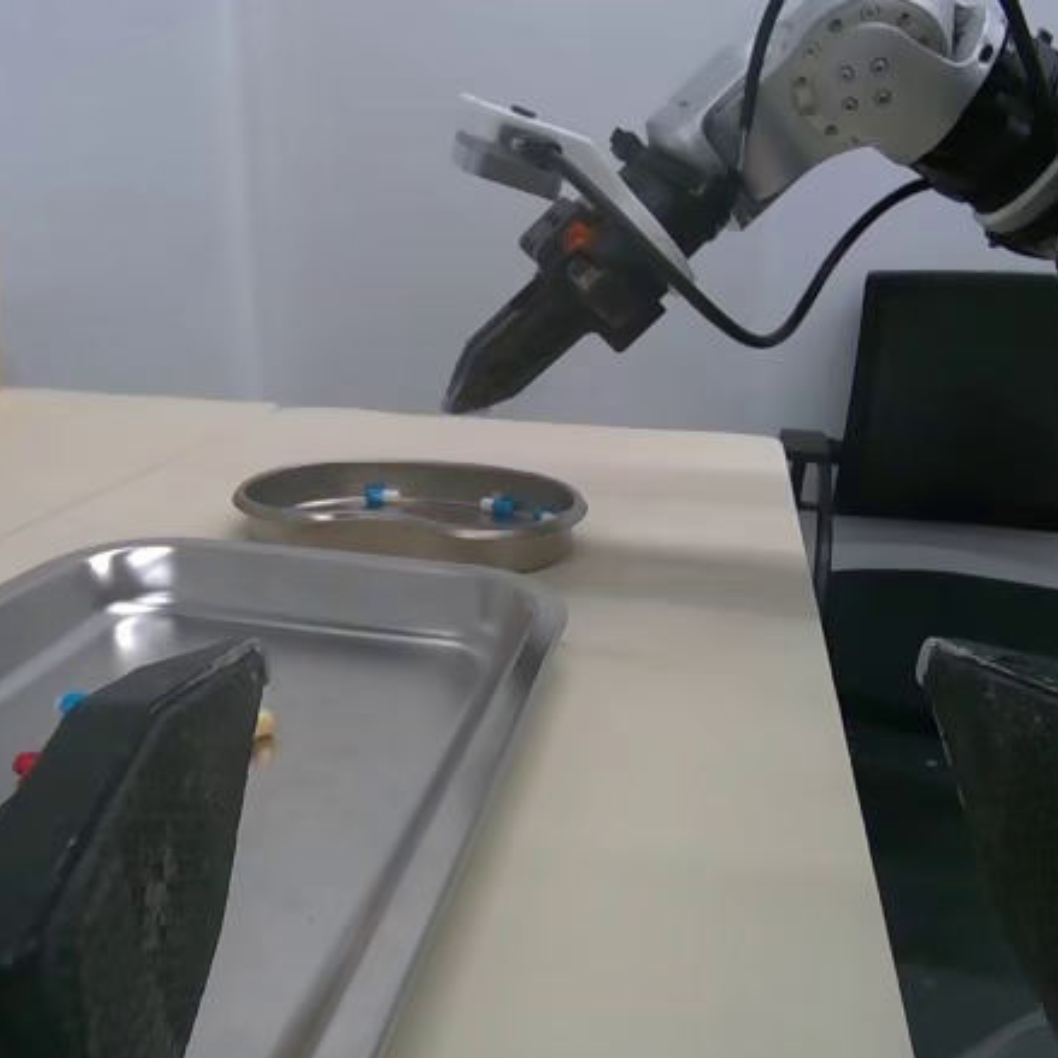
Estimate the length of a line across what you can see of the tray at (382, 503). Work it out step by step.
Real size ≈ 17.0 cm
Edge pixels: (240, 487), (575, 526)
Size in the image = √((575 - 240)² + (526 - 487)²) = 337 px
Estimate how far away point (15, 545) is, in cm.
45.8
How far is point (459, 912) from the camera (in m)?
0.24
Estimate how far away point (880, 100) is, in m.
0.34
